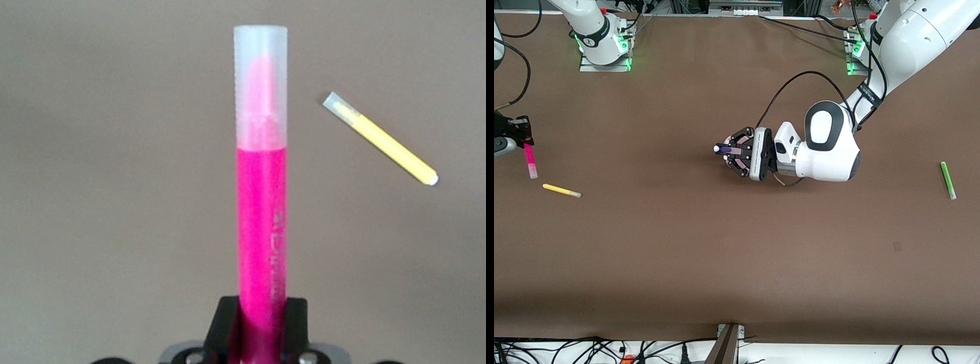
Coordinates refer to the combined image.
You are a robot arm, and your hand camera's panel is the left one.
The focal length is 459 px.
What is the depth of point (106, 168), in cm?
47.1
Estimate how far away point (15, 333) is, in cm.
53.2
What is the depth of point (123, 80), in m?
0.448
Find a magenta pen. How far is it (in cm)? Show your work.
Position in the image: (260, 231)
Edge pixels: (238, 225), (286, 225)
Size in the image = 286 - 238 = 48 px
Real size ~ 1.5 cm
Depth = focal length * real size / size in the image = 459 * 1.5 / 48 = 14.3 cm
